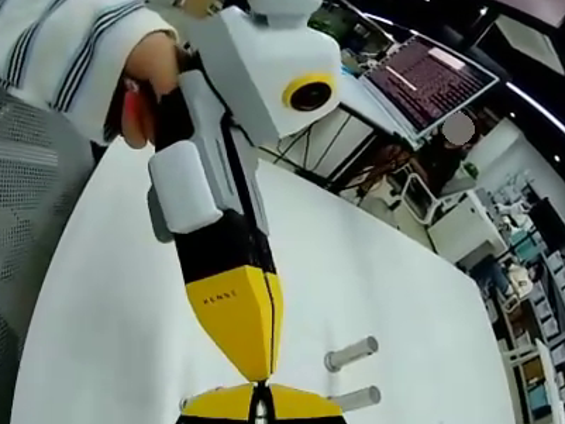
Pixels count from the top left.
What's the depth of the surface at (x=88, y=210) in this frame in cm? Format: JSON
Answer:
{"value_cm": 25.9}
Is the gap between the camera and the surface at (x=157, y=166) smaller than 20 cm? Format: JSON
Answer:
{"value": true}
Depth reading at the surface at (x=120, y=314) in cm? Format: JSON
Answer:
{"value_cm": 21.5}
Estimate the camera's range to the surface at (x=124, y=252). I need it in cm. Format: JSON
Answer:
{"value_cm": 25.6}
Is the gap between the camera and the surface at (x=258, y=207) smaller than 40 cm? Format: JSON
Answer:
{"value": true}
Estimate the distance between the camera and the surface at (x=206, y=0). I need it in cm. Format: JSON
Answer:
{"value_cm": 374.2}
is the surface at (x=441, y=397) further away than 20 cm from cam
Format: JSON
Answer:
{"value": true}
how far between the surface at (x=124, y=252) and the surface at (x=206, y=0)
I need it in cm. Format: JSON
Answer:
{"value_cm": 496.9}
